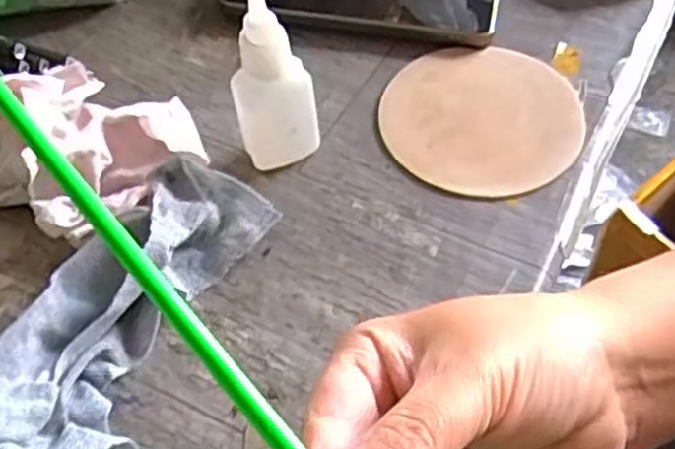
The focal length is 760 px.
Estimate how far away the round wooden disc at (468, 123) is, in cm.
40.2
